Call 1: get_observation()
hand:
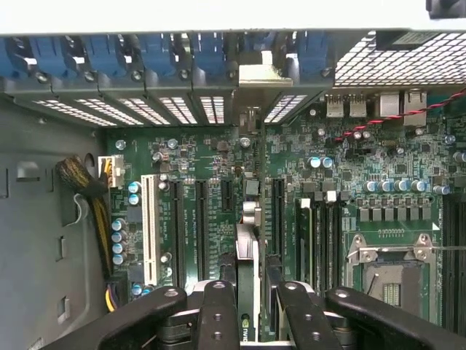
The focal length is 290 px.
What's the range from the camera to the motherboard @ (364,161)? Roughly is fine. approx. 9 in
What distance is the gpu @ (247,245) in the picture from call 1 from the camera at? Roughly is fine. approx. 6 in
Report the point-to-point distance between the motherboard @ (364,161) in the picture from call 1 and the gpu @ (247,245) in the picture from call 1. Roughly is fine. approx. 6 in
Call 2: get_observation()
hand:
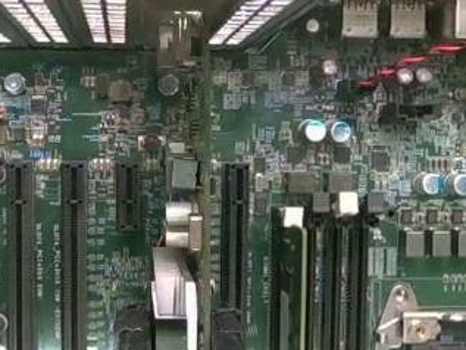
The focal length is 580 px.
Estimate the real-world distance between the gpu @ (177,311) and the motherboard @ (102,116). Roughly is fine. approx. 4 in
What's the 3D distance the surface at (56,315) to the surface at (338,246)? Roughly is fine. approx. 4 in
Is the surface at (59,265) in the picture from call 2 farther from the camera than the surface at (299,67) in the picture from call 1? yes
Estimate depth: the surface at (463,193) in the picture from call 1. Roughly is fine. approx. 9 in
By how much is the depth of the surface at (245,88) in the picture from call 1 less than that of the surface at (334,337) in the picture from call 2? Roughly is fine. 4 in
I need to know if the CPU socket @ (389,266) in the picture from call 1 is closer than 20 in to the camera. yes
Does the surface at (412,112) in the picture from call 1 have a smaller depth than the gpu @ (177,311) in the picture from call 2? no
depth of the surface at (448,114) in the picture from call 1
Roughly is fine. approx. 9 in
